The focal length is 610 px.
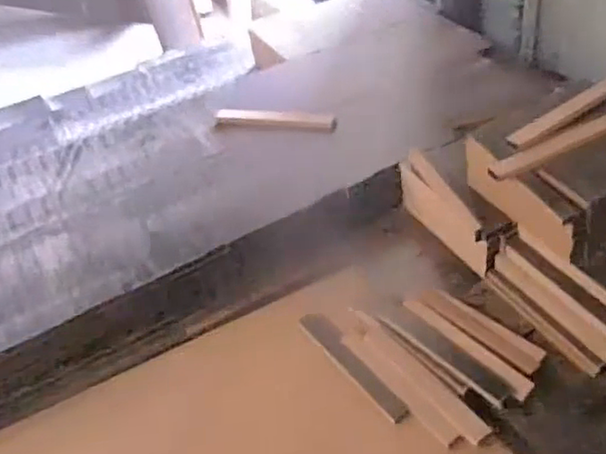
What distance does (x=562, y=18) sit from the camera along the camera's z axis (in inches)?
41.30

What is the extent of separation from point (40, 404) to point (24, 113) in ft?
2.255

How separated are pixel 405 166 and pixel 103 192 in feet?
1.299

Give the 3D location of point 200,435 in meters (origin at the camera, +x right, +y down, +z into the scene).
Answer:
(-0.098, 0.209, 0.632)

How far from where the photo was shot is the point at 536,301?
0.656m

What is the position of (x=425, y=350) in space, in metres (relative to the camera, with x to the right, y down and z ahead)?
(0.130, 0.131, 0.635)

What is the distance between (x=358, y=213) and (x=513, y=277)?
21.5 centimetres

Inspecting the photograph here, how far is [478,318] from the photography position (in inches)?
25.45

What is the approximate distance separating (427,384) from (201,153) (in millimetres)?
463

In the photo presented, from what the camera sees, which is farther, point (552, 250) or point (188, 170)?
point (188, 170)

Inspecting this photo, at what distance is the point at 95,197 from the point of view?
872 mm

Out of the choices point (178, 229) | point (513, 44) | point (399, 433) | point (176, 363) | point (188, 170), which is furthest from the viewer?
point (513, 44)

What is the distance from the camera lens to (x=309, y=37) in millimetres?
1154

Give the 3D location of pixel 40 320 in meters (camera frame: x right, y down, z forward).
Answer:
(-0.272, 0.101, 0.718)

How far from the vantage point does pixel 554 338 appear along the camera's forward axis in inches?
24.87

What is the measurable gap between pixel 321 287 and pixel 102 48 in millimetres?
1977

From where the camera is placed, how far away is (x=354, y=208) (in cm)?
78.8

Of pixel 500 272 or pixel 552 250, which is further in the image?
pixel 500 272

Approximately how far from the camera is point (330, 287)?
2.566 feet

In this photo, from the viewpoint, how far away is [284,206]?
0.785 m

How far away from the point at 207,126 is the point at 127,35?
1866mm

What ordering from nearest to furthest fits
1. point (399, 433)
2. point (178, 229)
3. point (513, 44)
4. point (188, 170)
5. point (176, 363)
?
point (399, 433) < point (176, 363) < point (178, 229) < point (188, 170) < point (513, 44)

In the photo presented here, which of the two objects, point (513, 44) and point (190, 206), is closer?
point (190, 206)
